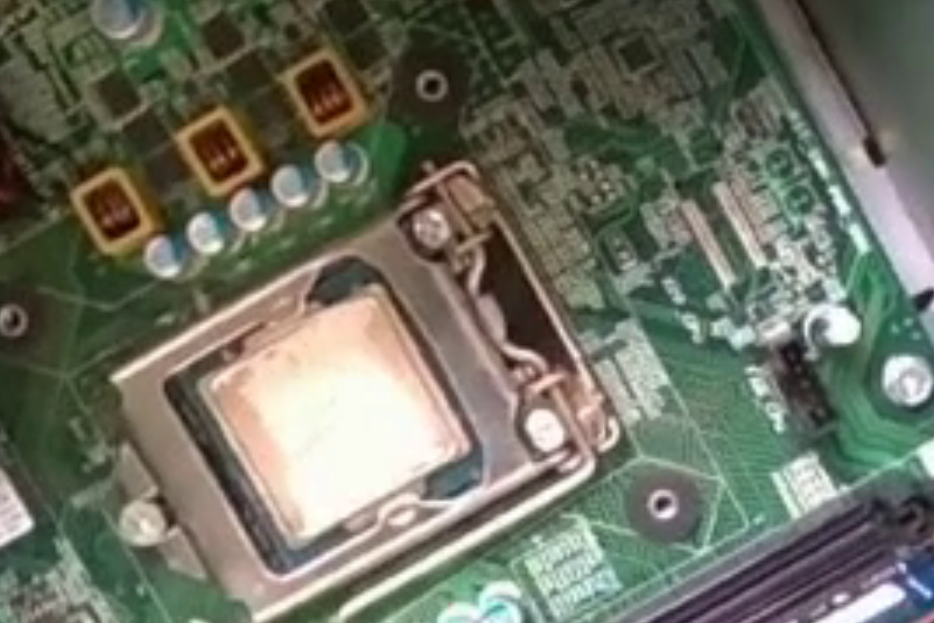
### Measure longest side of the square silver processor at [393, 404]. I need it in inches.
Around 2.8 in.

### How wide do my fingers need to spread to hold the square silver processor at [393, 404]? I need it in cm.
Around 5.1 cm.

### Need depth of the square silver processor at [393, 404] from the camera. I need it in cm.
Around 21.3 cm.

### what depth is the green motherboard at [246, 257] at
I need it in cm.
Around 21.4 cm.

